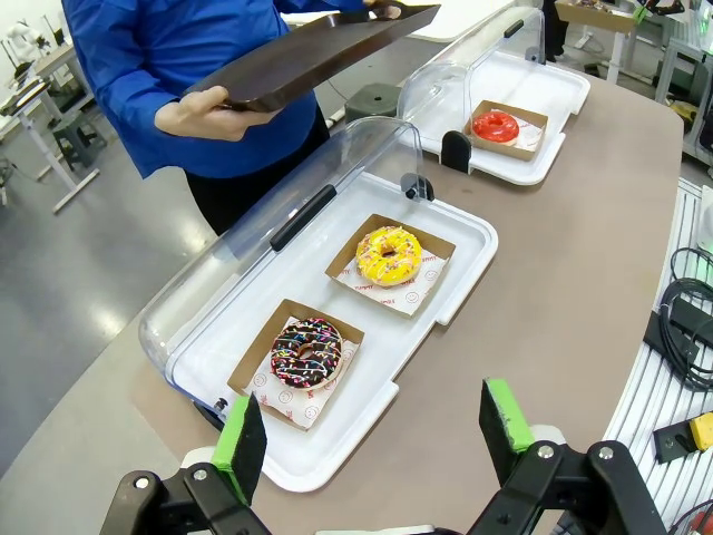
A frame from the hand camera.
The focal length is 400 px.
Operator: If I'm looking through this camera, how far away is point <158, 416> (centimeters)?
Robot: 51.1cm.
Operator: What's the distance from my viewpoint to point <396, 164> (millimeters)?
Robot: 589mm.
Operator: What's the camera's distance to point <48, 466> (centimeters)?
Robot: 135.1cm.
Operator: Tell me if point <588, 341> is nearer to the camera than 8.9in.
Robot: No.
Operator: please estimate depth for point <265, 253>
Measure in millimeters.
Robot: 394mm.
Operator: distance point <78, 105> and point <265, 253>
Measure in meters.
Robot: 3.786m.
